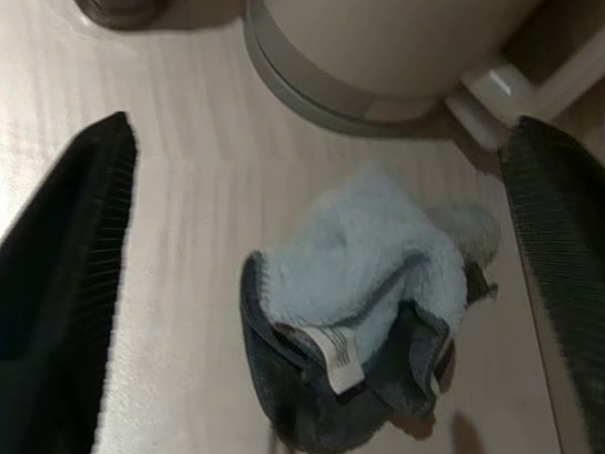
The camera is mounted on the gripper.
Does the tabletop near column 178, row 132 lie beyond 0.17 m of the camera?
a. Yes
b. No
a.
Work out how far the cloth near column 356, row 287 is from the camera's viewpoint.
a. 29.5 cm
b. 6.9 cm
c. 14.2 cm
a.
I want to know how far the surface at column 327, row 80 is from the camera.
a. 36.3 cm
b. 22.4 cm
a.
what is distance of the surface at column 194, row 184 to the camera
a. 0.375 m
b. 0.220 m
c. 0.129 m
a.
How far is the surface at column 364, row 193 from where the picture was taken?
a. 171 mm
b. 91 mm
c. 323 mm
c.
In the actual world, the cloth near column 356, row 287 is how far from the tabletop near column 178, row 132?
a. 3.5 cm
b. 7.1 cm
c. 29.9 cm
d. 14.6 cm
d.
